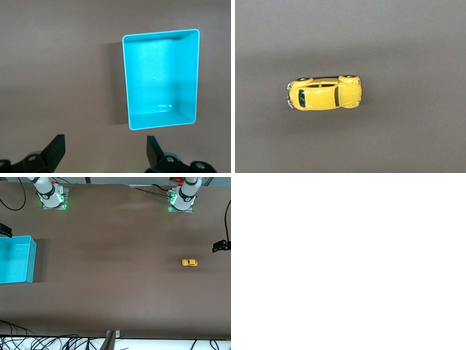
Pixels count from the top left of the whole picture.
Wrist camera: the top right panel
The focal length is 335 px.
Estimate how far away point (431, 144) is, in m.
0.529
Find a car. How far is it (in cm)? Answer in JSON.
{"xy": [325, 93], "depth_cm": 47.0}
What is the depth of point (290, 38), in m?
0.487
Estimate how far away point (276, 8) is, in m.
0.477
